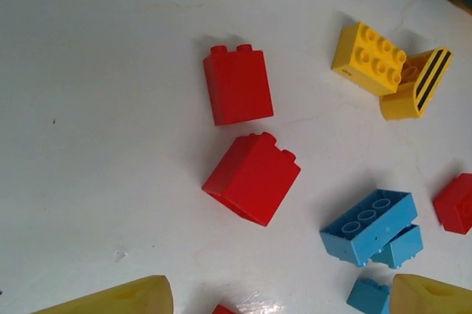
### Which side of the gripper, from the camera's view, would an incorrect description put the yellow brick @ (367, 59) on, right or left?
Left.

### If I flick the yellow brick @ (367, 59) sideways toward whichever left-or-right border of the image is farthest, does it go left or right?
Left.

